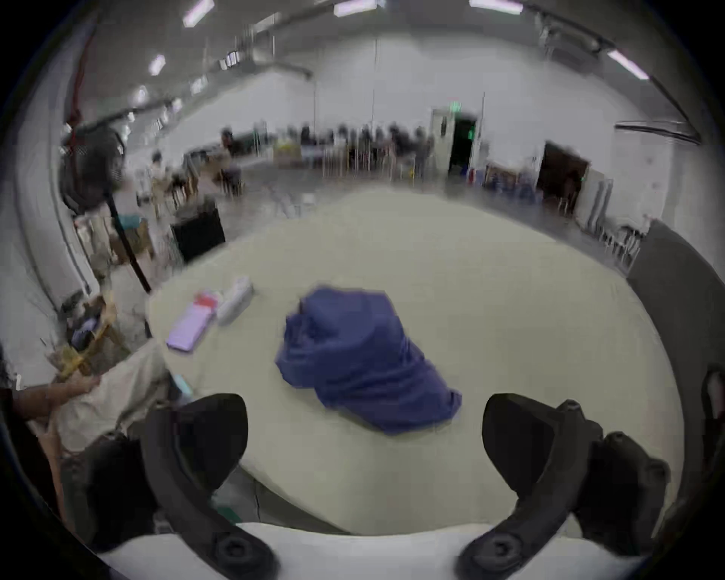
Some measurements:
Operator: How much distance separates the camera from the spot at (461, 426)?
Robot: 23.9 cm.
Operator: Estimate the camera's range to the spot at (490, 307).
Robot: 40.8 cm.
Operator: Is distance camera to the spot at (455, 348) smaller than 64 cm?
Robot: Yes.
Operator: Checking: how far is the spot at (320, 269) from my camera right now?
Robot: 46.6 cm.
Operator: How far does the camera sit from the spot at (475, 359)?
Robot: 31.8 cm.
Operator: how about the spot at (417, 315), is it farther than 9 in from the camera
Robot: Yes.
